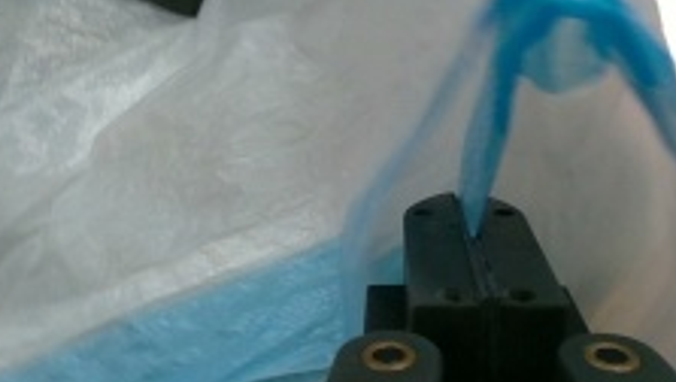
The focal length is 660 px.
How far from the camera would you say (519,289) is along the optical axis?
0.080 m

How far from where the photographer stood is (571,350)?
0.228ft

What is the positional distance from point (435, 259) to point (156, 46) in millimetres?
143

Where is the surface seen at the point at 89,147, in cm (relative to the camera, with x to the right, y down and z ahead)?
(-6.9, -1.2, 19.4)

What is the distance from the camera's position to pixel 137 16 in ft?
0.685

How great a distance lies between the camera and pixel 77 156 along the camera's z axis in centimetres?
19.3

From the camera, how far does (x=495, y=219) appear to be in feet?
0.350

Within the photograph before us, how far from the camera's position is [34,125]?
0.197 m

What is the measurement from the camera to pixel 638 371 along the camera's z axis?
0.064 metres

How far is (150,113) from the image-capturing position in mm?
196

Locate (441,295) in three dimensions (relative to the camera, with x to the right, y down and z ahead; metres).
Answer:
(0.013, 0.013, 0.080)

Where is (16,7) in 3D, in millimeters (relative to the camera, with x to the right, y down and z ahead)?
(-93, -54, 204)

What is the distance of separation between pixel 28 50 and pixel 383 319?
0.161 metres

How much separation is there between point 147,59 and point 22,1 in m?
0.040

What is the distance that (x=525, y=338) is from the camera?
0.076m

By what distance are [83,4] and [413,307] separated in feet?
0.557
